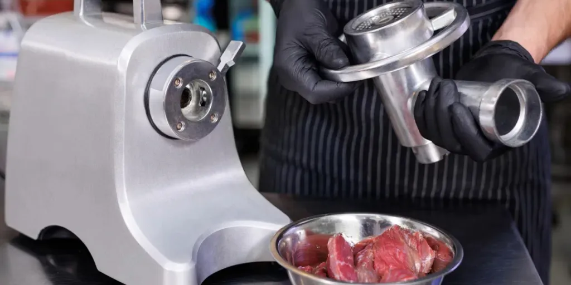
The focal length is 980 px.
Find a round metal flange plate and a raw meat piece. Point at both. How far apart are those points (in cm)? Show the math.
Round metal flange plate: pixel (187, 98), depth ≈ 109.8 cm
Raw meat piece: pixel (395, 252), depth ≈ 100.2 cm
Difference in the image plane ≈ 27.7 cm
Depth difference = 109.8 - 100.2 = 9.6 cm
Straight-line distance = √(difference in the image plane² + depth difference²) = √(27.7² + 9.6²) = 29.3 cm
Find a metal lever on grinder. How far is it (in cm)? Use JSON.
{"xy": [231, 55], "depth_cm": 111.9}
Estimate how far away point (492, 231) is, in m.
1.22
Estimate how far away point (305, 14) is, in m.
1.26
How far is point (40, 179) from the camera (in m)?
1.15
